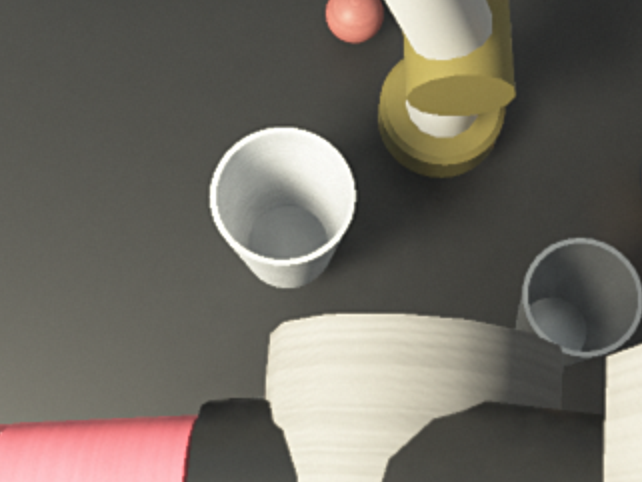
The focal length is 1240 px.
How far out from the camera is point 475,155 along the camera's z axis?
827mm

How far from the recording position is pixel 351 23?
0.850m

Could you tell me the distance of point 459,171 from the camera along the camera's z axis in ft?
2.770

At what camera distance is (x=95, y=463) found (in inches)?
16.75

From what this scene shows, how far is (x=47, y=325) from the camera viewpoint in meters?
0.830

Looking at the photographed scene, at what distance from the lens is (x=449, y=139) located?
827 mm
